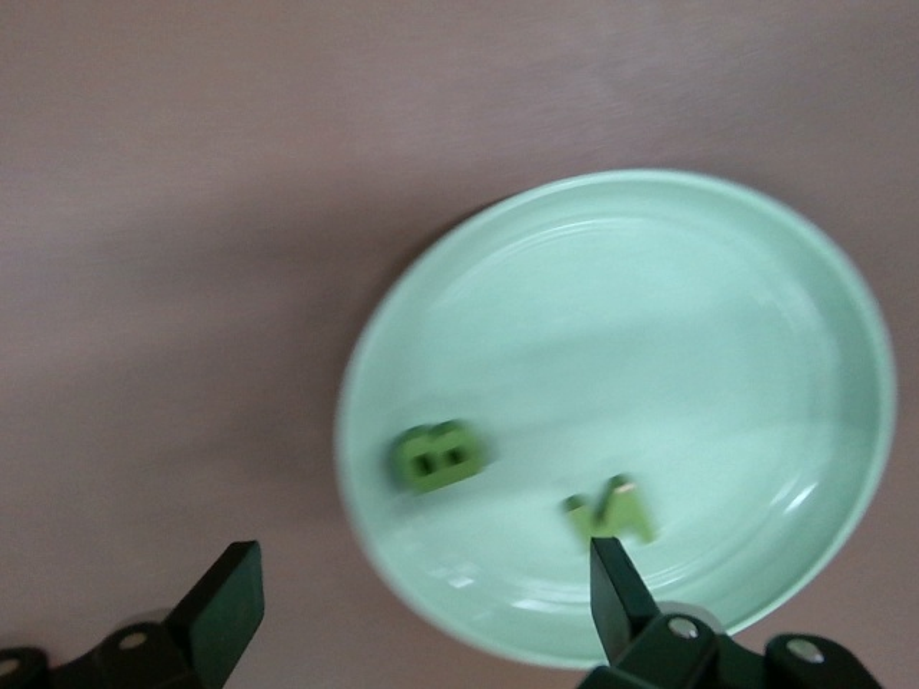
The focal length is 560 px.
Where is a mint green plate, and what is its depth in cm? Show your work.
Pixel: (747, 259)
Endpoints: (339, 482), (888, 347)
Size in the image = √((888 − 339)² + (482 − 347)²) = 565 px
Physical size ≈ 19.8 cm
Depth = focal length × physical size / size in the image = 560 × 19.8 / 565 = 19.6 cm
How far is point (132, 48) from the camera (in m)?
0.184
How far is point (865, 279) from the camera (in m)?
0.209
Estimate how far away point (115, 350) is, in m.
0.215
